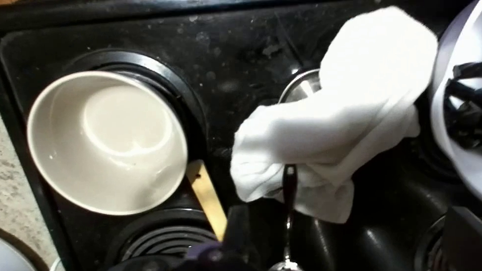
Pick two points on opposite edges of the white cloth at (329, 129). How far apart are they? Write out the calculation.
Physical size ≈ 26.1 cm
Endpoints: (273, 197), (418, 22)
Size in pixels = sqrt((418 - 273)^2 + (197 - 22)^2) = 227 px
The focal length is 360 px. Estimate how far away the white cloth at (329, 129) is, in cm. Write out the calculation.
Distance from the camera = focal length * physical size / size in pixels = 360 * 26.1 / 227 = 41.4 cm
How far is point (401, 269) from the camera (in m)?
0.561
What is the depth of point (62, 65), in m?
0.424
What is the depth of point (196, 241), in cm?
51.3
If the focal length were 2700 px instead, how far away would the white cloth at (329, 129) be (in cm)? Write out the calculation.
Distance from the camera = focal length * physical size / size in pixels = 2700 * 26.1 / 227 = 310.4 cm
